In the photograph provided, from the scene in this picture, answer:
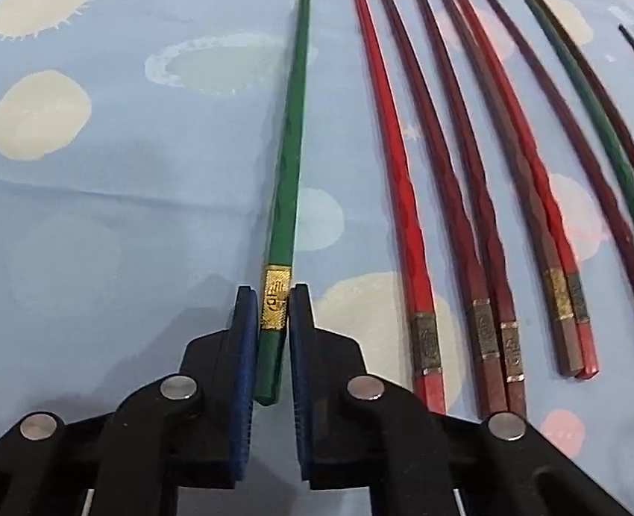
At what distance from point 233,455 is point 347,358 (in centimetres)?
3.4

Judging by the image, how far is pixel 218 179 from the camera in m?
0.157

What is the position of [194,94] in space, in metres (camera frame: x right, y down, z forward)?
(-0.049, -0.065, 0.171)

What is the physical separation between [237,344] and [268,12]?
173 millimetres

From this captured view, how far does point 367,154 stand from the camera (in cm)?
17.0

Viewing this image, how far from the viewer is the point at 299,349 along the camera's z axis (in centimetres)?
9.4

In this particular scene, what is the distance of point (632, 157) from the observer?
0.627ft

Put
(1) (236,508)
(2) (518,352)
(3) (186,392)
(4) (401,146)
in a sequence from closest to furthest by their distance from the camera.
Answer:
1. (3) (186,392)
2. (1) (236,508)
3. (2) (518,352)
4. (4) (401,146)

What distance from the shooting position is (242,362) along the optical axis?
3.42 inches

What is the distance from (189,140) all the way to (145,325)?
71mm

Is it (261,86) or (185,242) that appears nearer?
(185,242)

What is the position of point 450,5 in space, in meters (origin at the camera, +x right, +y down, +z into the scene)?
(0.077, -0.135, 0.218)

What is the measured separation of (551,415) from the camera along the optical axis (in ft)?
0.448

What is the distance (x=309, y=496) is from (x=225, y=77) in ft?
0.521

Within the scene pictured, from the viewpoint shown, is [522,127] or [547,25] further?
[547,25]

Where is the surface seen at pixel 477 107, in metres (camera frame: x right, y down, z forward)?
(0.073, -0.065, 0.189)

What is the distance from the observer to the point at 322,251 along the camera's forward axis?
15.1 cm

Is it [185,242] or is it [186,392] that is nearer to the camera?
[186,392]

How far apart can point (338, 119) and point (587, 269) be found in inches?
4.67

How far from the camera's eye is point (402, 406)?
7.3 centimetres

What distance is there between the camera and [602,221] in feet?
0.567

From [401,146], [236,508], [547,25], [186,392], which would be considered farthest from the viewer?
[547,25]

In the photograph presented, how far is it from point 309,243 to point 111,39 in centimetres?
13.5
